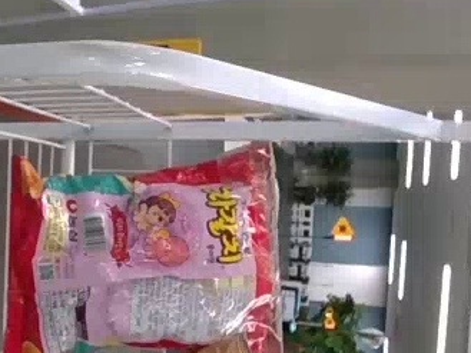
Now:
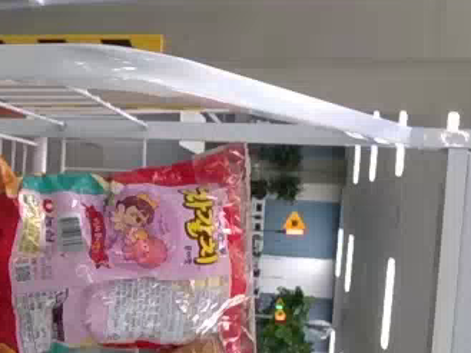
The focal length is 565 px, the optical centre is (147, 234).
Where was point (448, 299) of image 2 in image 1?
out of view
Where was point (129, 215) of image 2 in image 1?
[151, 214]
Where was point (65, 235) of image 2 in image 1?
[88, 234]
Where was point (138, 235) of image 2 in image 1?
[159, 234]
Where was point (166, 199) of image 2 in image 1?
[189, 198]
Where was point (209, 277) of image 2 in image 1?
[233, 277]
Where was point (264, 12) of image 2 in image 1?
[304, 13]
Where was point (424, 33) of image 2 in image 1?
out of view
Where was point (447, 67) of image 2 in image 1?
out of view
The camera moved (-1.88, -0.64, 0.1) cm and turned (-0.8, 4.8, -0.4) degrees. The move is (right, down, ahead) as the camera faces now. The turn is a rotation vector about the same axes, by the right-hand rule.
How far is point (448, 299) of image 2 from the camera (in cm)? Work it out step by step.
In image 1: out of view, so can't triangulate
Depth ≈ 44.0 cm
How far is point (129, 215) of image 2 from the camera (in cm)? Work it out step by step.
In image 1: (151, 214)
Lens distortion: small
Corrected for the turn = (151, 214) rotated by (0.8, -4.8, 0.4) degrees = (104, 206)
Shift in x = 104 - 129 = -25 px
Pixels from centre = 104 - 147 = -43 px
Depth = (focal length × move right - pixels from centre × move ahead) / shift = (565 × (-1.88) - (-43) × 0.1) / (-25) = (-1062.2 - (-4.3)) / (-25) = -1057.9 / (-25) = 42.3 cm
